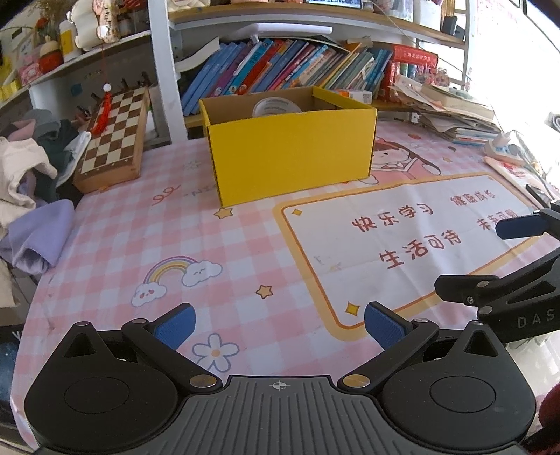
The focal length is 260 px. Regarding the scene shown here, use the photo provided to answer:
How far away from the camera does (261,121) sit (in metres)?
0.29

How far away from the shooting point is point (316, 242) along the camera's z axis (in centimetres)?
29.8

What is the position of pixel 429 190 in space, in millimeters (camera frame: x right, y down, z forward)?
(249, -86, 380)

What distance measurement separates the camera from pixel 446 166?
0.45 m

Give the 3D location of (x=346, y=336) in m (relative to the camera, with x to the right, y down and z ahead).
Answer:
(0.056, 0.081, 0.210)

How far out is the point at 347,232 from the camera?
0.31m

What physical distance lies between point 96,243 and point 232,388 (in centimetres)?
36.4

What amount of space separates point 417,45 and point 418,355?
122.0 centimetres

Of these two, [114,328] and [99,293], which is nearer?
[114,328]

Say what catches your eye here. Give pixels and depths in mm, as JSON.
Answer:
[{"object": "chessboard box", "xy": [114, 140], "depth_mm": 431}, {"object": "yellow cardboard box", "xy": [290, 154], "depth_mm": 331}, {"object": "pink checked desk mat", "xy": [224, 252], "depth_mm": 290}]

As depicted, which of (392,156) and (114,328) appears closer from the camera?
(114,328)

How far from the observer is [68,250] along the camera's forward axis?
0.993 feet

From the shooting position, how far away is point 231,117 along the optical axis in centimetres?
46.7

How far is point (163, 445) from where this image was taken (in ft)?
0.11

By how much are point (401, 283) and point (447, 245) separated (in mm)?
102

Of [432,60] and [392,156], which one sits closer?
[392,156]

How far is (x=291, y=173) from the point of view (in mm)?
352

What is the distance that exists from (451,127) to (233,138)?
594mm
